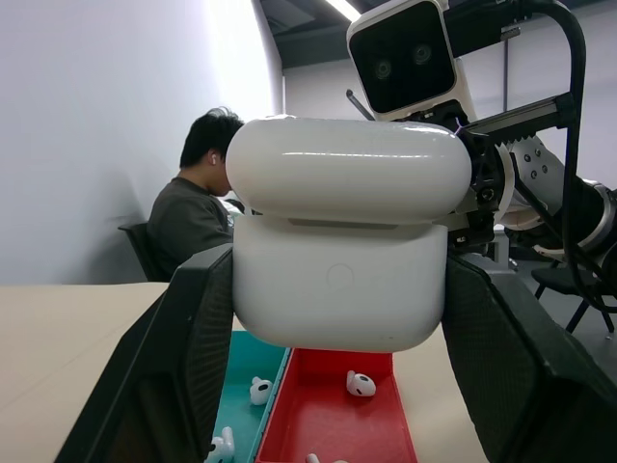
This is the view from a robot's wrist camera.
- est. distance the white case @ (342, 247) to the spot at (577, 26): 132 mm
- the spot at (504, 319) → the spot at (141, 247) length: 1106 mm
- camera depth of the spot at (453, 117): 166 mm
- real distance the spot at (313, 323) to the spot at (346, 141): 41 mm
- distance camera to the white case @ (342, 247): 86 mm
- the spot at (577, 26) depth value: 138 mm
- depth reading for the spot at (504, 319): 64 mm
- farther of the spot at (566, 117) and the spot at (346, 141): The spot at (566, 117)
